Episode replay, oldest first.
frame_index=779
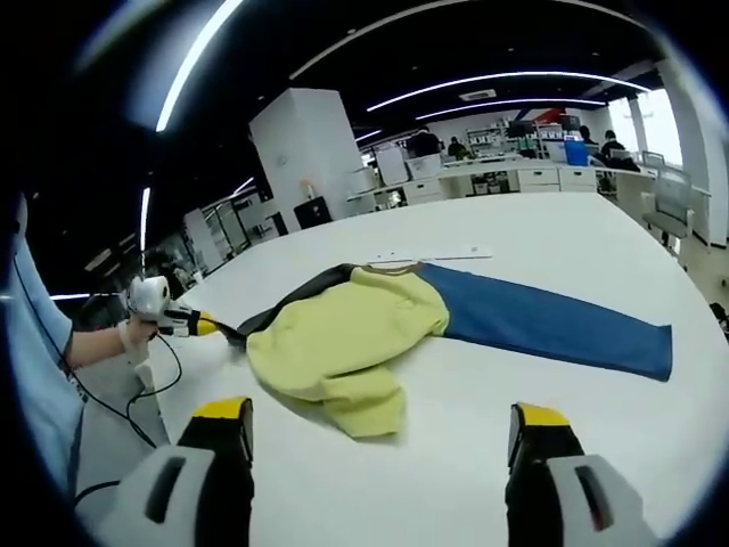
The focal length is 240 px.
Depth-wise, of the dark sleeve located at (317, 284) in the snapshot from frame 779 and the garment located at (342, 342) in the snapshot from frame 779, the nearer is the garment.
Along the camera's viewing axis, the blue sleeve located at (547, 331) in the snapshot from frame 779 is 22.5 cm out.
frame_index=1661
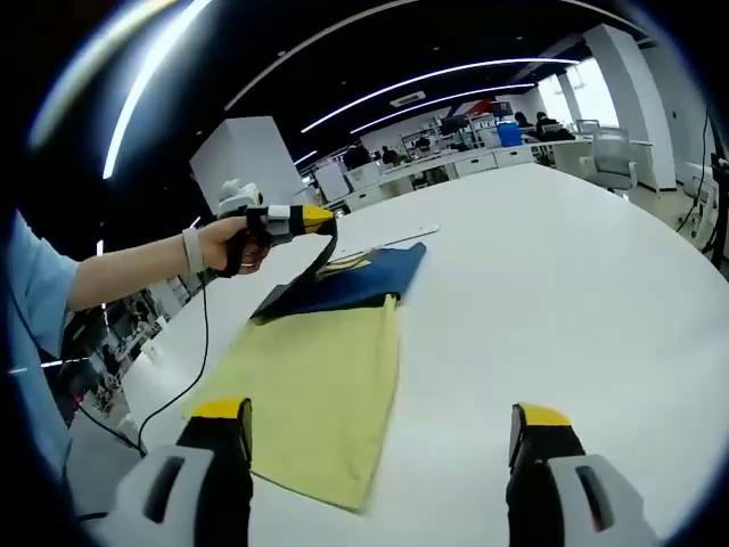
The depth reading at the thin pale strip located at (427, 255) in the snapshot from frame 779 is 50.8 cm.
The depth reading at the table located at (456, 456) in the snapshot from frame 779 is 15.2 cm.
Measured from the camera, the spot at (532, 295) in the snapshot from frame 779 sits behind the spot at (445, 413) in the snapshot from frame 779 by 9.2 cm.
